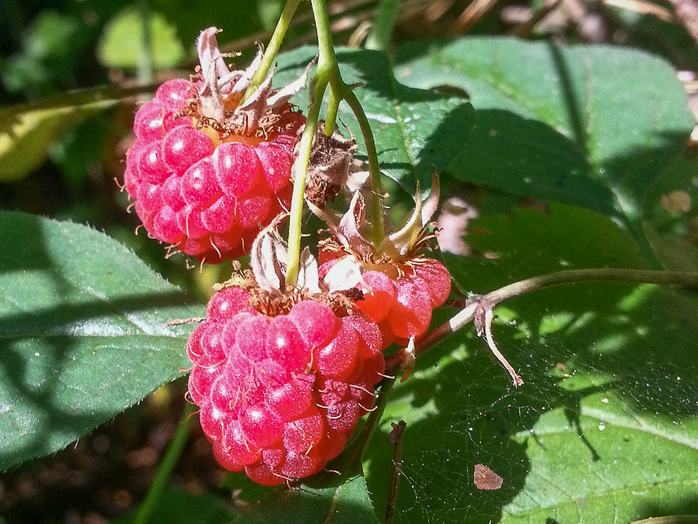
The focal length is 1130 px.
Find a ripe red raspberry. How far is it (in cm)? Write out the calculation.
Pixel: (212, 158)
Endpoints: (189, 254), (215, 30)
Size in the image = sqrt((215 - 189)^2 + (254 - 30)^2) = 226 px
Actual size: about 2.1 cm
Depth = focal length * actual size / size in the image = 1130 * 2.1 / 226 = 10.5 cm
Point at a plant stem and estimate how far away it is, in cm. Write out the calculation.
Pixel: (300, 184)
Endpoints: (287, 283), (317, 81)
Size in the image = sqrt((317 - 287)^2 + (283 - 81)^2) = 204 px
Actual size: about 1.7 cm
Depth = focal length * actual size / size in the image = 1130 * 1.7 / 204 = 9.4 cm
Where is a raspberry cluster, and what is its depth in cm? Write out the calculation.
Pixel: (259, 318)
Endpoints: (200, 35), (340, 450)
Size in the image = sqrt((340 - 200)^2 + (450 - 35)^2) = 438 px
Actual size: about 3.8 cm
Depth = focal length * actual size / size in the image = 1130 * 3.8 / 438 = 9.8 cm
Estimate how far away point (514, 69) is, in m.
0.15
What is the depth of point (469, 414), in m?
0.11
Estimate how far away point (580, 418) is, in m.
0.11
